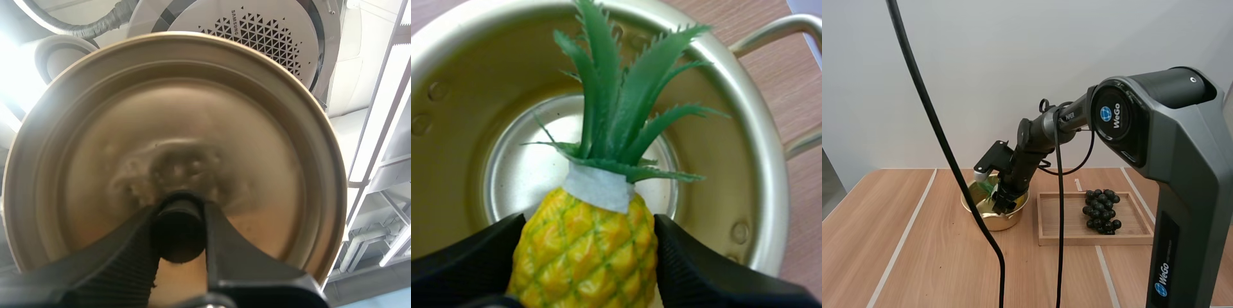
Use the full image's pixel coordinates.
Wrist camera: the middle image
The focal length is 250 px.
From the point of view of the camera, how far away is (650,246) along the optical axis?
0.090m

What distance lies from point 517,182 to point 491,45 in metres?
0.078

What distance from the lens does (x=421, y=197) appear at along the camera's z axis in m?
0.110

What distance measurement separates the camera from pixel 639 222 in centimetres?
8.8

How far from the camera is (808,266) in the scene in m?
0.169

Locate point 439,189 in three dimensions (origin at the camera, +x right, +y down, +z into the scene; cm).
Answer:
(-8.6, 1.6, 11.9)

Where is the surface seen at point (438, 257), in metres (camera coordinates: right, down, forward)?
(-0.053, 0.030, 0.072)

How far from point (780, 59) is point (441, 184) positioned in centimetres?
23.6

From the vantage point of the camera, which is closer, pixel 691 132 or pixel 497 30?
pixel 497 30

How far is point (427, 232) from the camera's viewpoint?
11.2cm

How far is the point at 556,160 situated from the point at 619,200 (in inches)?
3.18

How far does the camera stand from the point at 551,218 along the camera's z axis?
0.083m

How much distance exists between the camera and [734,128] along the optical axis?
0.357 feet

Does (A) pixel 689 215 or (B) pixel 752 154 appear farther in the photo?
(A) pixel 689 215

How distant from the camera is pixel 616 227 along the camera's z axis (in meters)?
0.081

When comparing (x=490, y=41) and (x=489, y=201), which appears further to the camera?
(x=489, y=201)

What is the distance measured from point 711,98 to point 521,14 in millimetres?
87

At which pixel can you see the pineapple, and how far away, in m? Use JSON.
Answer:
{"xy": [583, 251], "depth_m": 0.075}
